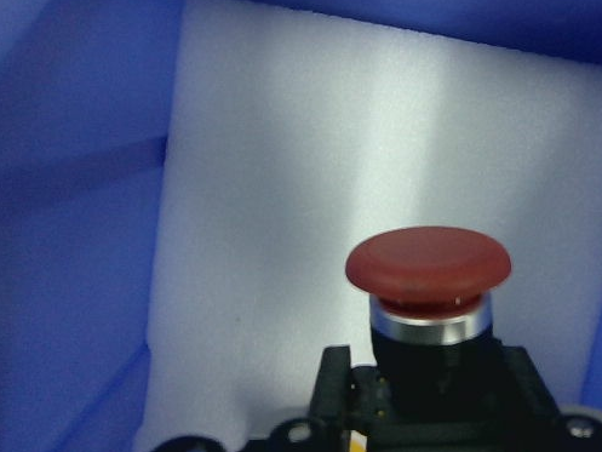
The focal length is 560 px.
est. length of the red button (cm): 4.0
